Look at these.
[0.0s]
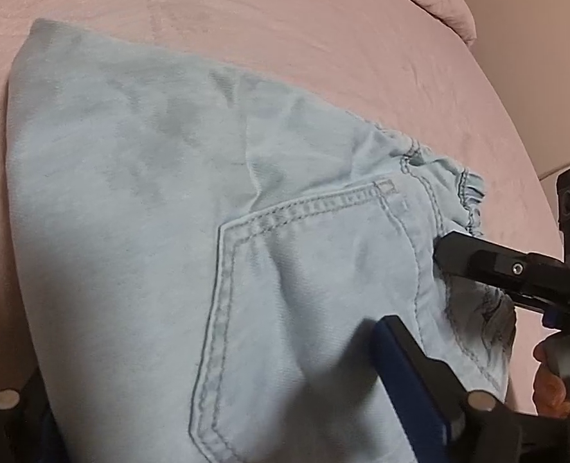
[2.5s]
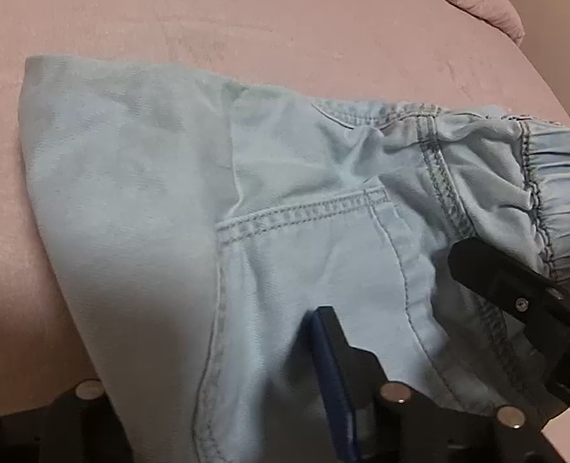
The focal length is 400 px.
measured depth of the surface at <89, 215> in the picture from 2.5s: 10 cm.
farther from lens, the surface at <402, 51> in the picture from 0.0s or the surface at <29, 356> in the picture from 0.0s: The surface at <402, 51> in the picture from 0.0s.
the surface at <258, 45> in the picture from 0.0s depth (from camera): 21 cm.
